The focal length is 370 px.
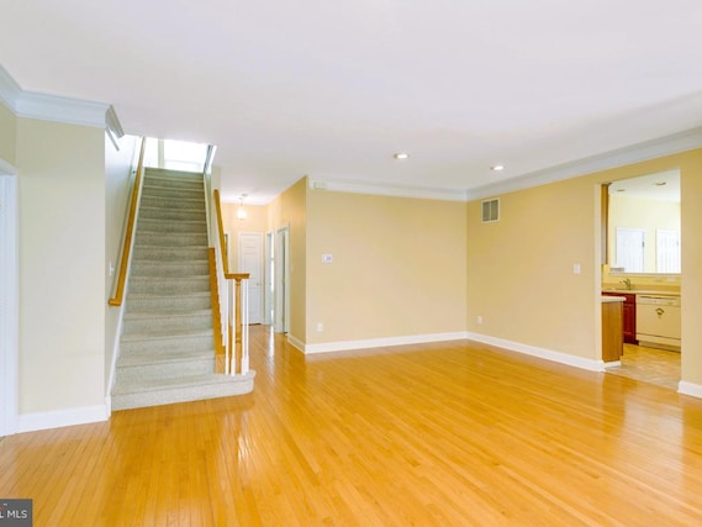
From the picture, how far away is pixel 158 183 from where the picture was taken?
5943 millimetres

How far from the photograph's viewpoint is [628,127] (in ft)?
11.9

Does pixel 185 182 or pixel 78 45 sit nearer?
pixel 78 45

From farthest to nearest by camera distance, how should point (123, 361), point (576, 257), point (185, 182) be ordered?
point (185, 182) > point (576, 257) > point (123, 361)

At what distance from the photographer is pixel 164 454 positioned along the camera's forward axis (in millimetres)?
2520

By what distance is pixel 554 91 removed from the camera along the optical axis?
2.89 meters

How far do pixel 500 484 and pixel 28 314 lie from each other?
359 centimetres

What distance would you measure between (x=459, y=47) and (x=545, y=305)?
418cm

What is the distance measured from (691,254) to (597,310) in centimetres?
114

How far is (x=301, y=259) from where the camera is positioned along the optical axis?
5.65 metres

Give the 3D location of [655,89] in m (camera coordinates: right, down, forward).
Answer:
(2.29, -1.31, 2.85)

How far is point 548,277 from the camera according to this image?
532 centimetres

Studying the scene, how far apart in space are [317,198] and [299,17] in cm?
353

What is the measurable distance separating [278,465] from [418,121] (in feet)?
10.0

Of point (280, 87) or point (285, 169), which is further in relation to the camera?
point (285, 169)

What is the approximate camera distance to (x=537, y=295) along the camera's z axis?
17.9ft

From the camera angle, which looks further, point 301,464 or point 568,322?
point 568,322

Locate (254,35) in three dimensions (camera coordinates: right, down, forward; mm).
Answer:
(-562, -1329, 2138)

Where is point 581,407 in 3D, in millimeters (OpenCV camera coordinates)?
(2127, 1332, 3471)

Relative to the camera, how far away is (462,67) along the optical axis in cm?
252

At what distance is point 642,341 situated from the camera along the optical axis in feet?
20.0

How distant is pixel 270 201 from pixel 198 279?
330cm

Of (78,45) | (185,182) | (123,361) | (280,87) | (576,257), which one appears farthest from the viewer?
(185,182)
